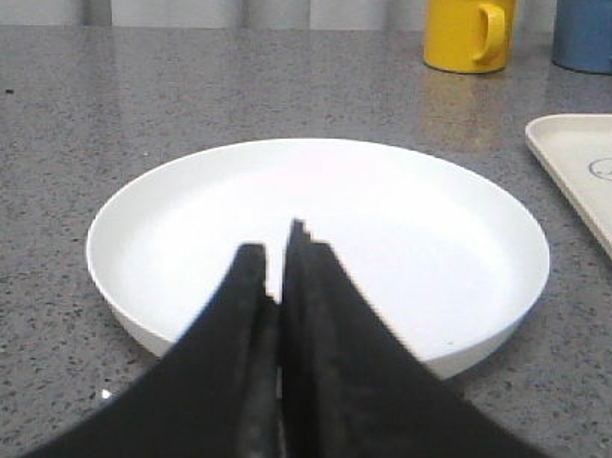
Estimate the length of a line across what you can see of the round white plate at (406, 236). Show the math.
Physical span: about 17.8 cm
Opposite edges: (89, 235), (549, 270)
Span in the image = sqrt((549 - 89)^2 + (270 - 235)^2) = 461 px
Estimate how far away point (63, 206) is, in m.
0.363
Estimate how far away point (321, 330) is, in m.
0.088
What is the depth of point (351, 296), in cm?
9.8
